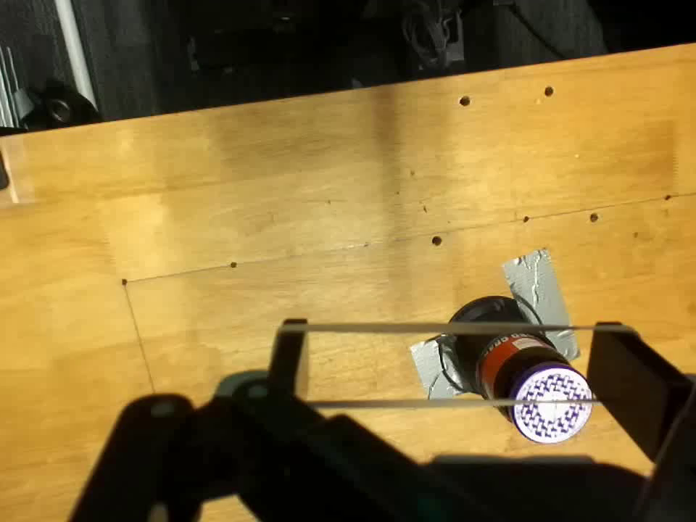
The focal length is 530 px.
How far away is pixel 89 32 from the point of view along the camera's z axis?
1.251 m

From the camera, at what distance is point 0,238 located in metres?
0.487

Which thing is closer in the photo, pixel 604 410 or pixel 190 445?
pixel 190 445

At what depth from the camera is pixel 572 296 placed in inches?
21.23

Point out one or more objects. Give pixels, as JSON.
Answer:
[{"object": "pale rubber band", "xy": [377, 328]}]

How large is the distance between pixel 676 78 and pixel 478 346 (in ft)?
1.028

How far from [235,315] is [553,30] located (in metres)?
1.184

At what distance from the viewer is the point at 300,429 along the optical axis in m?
0.095

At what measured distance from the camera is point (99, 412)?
53.0 centimetres

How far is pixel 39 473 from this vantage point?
0.540 meters

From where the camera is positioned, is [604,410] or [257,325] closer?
[257,325]

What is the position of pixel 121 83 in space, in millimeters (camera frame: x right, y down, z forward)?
(-542, -426, 1278)

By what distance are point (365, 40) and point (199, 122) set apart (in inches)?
36.22

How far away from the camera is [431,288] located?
1.721 ft

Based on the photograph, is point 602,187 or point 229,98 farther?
point 229,98

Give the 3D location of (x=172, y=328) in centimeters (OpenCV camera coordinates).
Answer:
(-17.0, 6.5, 51.5)

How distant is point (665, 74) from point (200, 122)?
1.421ft

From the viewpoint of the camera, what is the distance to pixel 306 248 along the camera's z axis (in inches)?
19.96
